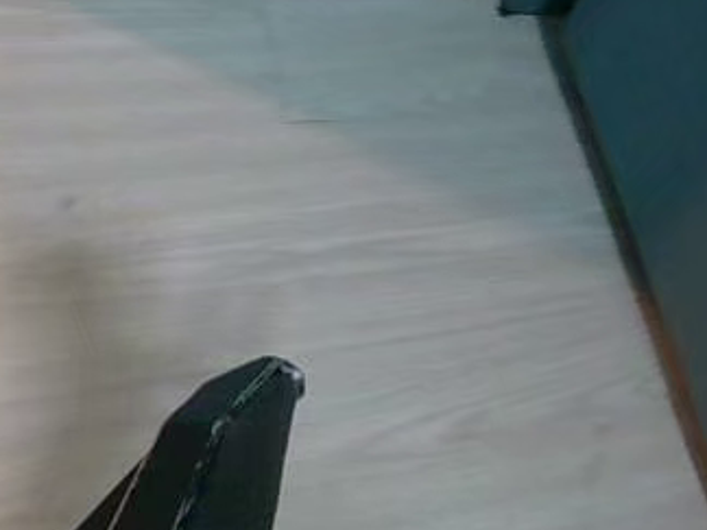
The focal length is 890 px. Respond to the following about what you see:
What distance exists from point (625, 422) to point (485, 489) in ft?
0.467

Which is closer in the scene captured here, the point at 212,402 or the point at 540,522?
the point at 212,402

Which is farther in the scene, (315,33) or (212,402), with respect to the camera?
(315,33)

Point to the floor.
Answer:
(225, 206)

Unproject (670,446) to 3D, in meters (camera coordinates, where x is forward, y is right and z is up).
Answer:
(0.695, 0.257, -0.148)

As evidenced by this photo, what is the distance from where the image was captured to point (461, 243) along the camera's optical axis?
2.482ft

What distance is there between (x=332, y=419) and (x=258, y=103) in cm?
29.8

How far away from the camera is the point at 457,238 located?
0.758 meters

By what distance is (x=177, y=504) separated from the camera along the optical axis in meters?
0.080

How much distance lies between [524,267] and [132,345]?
324 millimetres

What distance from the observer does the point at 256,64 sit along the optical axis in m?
0.806

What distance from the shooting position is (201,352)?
2.109ft

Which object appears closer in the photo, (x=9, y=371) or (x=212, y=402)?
(x=212, y=402)

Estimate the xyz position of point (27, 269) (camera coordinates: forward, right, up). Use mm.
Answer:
(646, -219, -2)

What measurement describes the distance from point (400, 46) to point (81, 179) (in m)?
0.315

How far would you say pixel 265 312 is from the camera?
0.674 metres

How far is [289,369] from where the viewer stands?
10.8cm

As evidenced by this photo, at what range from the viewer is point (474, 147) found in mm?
806
